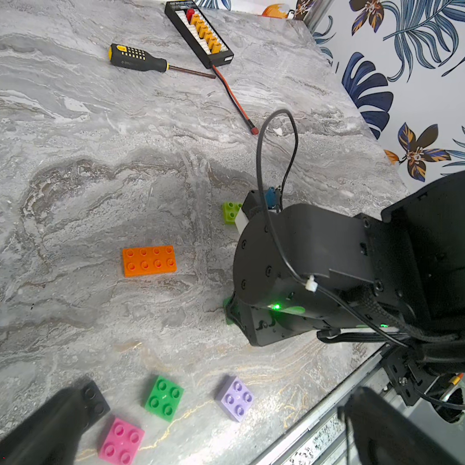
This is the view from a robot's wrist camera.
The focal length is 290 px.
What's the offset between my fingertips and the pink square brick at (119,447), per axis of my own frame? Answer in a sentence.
I'd say 3.6 in left, 7.7 in down and 3.8 in forward.

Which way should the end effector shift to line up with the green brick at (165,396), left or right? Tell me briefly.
Left!

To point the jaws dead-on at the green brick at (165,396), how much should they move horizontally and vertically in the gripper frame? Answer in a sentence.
To line the gripper up with the green brick at (165,396) in its own frame, it should move 2.1 in left and 7.1 in down.

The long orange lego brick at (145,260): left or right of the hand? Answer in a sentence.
That's left.

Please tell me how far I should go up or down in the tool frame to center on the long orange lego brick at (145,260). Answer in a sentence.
In gripper coordinates, the vertical correction needed to align with the long orange lego brick at (145,260) is 3.5 in down.

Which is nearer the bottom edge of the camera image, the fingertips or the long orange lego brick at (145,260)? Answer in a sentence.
The fingertips are nearer the bottom of the camera image than the long orange lego brick at (145,260).

